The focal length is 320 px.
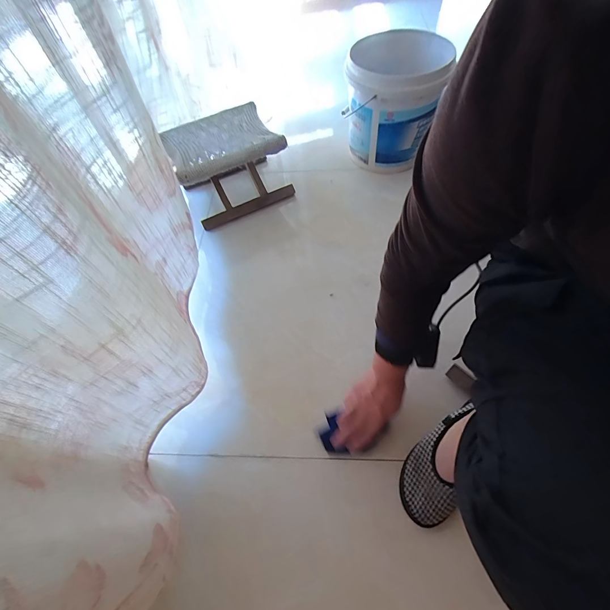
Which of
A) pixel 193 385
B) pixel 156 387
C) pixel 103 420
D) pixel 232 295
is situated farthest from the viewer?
pixel 232 295

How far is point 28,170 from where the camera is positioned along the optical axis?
0.241m

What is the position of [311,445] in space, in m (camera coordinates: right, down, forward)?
(0.012, 0.249, 0.567)

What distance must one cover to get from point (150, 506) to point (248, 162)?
0.727m

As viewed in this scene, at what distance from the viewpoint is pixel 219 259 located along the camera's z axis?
86.2cm

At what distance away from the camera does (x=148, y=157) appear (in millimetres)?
501

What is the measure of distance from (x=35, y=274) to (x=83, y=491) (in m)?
0.253

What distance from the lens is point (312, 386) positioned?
626mm

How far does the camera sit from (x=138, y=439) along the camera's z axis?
50.9cm

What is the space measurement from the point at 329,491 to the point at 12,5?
715 mm

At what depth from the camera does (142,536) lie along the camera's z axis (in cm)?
37.4

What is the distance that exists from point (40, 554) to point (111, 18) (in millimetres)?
793

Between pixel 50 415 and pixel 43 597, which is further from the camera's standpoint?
pixel 50 415

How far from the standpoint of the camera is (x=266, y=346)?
0.696 m

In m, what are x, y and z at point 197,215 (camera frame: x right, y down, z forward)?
(-0.335, -0.278, 0.999)

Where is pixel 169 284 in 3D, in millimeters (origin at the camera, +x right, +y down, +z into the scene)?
(-263, -40, 621)

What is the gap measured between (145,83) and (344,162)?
2.007 ft

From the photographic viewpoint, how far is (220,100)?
0.858 m

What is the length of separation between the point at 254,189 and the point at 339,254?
44.4 centimetres

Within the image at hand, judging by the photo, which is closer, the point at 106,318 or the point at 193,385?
the point at 106,318

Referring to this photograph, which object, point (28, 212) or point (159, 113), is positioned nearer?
point (28, 212)

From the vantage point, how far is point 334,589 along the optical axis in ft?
1.536

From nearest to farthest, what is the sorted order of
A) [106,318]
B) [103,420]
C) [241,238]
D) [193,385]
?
1. [106,318]
2. [103,420]
3. [193,385]
4. [241,238]
